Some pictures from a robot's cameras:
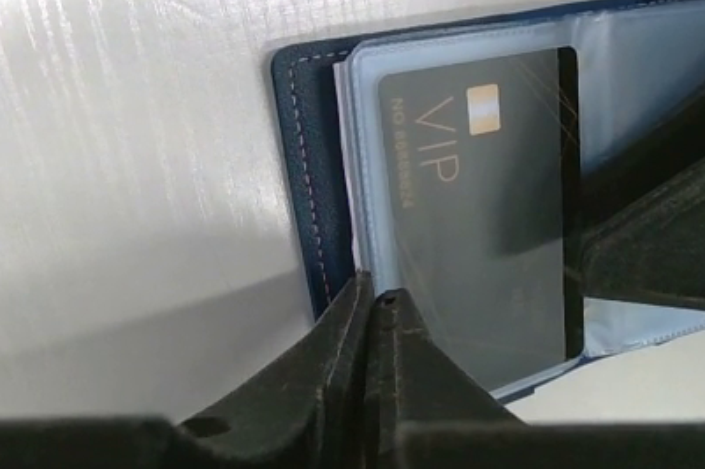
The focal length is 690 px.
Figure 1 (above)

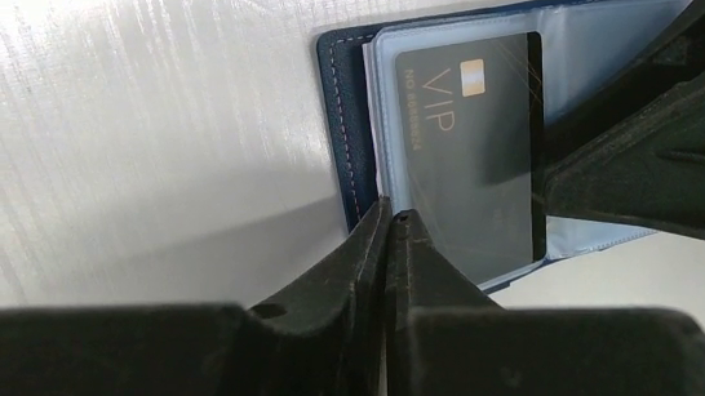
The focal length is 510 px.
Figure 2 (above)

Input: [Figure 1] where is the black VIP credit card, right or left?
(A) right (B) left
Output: A
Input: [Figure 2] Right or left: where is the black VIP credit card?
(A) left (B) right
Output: B
